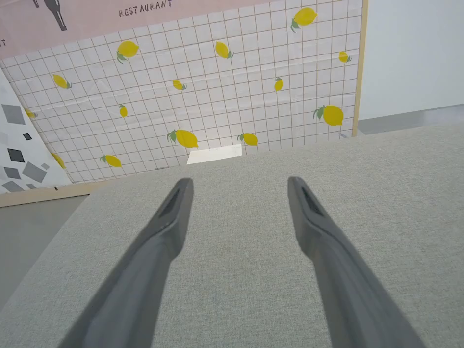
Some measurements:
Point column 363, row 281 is 164 millimeters above the work surface.
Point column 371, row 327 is 164 millimeters above the work surface.
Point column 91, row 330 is 178 millimeters above the work surface.
